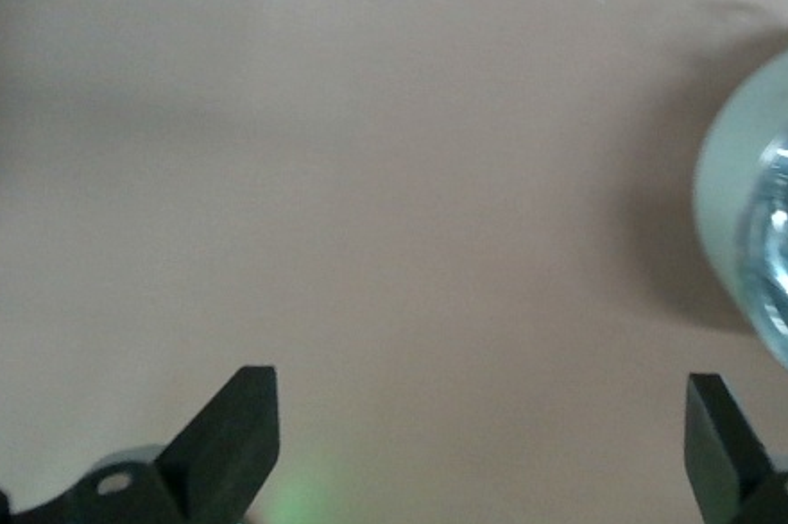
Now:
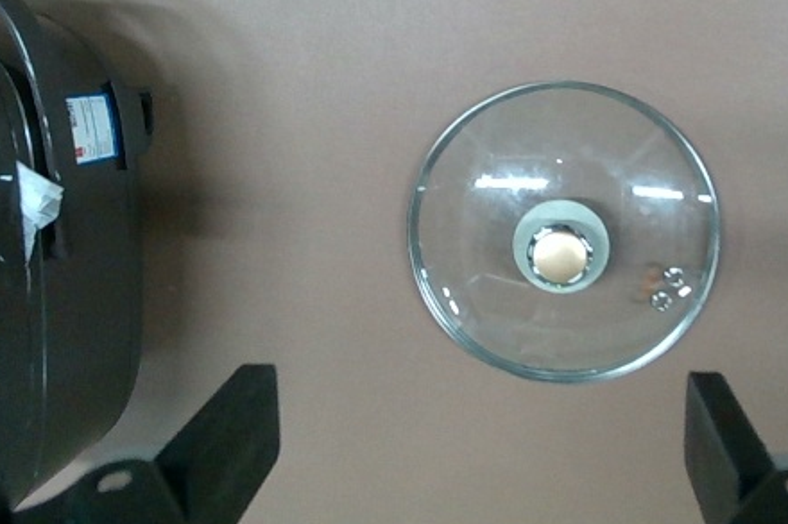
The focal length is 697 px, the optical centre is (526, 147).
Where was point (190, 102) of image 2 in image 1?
out of view
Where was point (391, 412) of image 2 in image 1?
[121, 193]
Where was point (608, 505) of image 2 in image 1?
[324, 297]
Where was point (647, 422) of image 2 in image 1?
[363, 223]
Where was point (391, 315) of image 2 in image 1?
[121, 98]
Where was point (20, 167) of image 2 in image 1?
out of view
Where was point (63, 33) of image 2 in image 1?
out of view
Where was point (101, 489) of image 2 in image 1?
on the gripper
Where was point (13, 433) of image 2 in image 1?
out of view
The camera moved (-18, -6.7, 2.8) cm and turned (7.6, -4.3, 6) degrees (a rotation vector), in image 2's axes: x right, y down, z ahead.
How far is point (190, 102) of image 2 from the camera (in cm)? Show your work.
In image 1: out of view, so can't triangulate
Depth by eye ≈ 55.5 cm
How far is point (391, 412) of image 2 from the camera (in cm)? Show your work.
In image 1: (121, 193)
Lens distortion: small
With the camera's turn undone = (121, 193) rotated by (-7.6, 4.3, -6) degrees = (192, 322)
Disparity in x = 192 - 391 = -199 px
Pixels from centre = 192 - 526 = -334 px
Depth = (focal length × move right - pixels from centre × move ahead) / disparity = (697 × (-18) - (-334) × 2.8) / (-199) = (-12546 - (-935.2)) / (-199) = -11610.8 / (-199) = 58.3 cm
